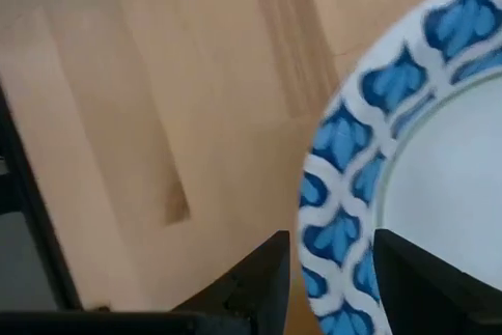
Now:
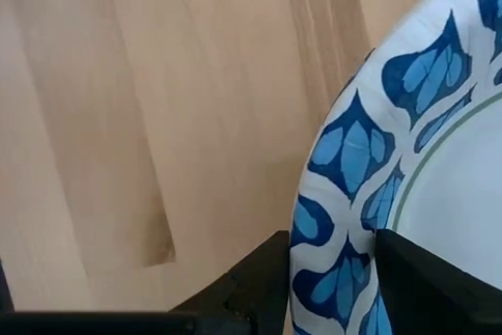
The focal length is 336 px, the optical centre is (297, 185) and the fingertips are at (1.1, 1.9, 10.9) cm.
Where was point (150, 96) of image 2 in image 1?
[162, 91]
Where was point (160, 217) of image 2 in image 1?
[176, 185]
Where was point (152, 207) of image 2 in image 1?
[170, 178]
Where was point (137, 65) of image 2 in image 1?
[149, 68]
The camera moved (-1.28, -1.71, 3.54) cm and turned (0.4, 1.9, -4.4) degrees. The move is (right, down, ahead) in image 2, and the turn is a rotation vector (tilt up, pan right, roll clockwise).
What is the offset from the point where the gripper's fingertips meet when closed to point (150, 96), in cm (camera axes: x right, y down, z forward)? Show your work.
In image 1: (162, 91)
Lens distortion: small, but there's too little parallax to triangulate reliably
Estimated depth ~ 13.3 cm
Right of the camera = (x - centre x) * depth / focal length = (150 - 297) * 13.3 / 336 = -5.8 cm
Down from the camera = (y - centre y) * depth / focal length = (96 - 185) * 13.3 / 336 = -3.5 cm
From the fingertips = (right, down, depth) - fingertips = (-5.8, -3.5, 13.3) - (1.1, 1.9, 10.9) = (-6.9, -5.4, 2.4) cm
Would the fingertips close on that exact spot? no
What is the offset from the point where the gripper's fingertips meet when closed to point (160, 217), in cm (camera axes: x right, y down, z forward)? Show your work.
In image 1: (176, 185)
Lens distortion: small
Without the rotation = (176, 185) rotated by (-0.4, -1.9, 4.4) degrees = (164, 178)
Disparity in y = 178 - 217 = -39 px
Pixels from centre = 178 - 185 = -7 px
Depth = (focal length * move down - pixels from centre * move ahead) / disparity = (336 * (-1.71) - (-7) * 3.54) / (-39) = (-574.56 - (-24.78)) / (-39) = -549.78 / (-39) = 14.1 cm
Right of the camera = (x - centre x) * depth / focal length = (160 - 297) * 14.1 / 336 = -5.7 cm
Down from the camera = (y - centre y) * depth / focal length = (217 - 185) * 14.1 / 336 = 1.3 cm
From the fingertips = (right, down, depth) - fingertips = (-5.7, 1.3, 14.1) - (1.1, 1.9, 10.9) = (-6.8, -0.6, 3.2) cm
Would the fingertips close on that exact spot? no
